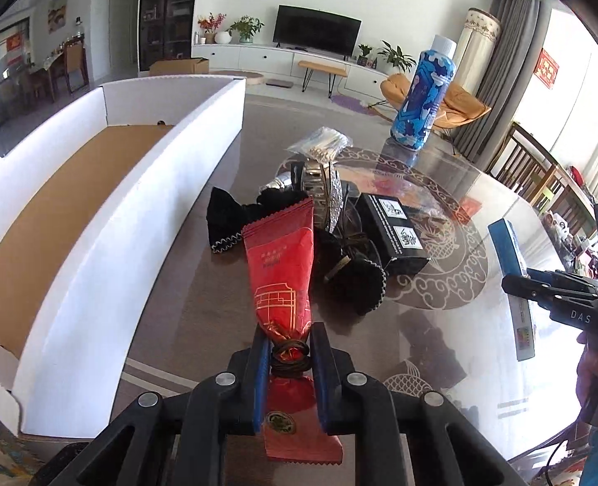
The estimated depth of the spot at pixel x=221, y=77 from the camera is 338mm.
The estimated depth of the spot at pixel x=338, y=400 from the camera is 66mm.
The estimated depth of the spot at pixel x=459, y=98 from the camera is 1690mm.
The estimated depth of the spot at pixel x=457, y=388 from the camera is 196mm.
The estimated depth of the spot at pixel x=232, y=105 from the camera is 332mm.
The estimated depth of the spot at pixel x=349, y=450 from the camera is 148mm.
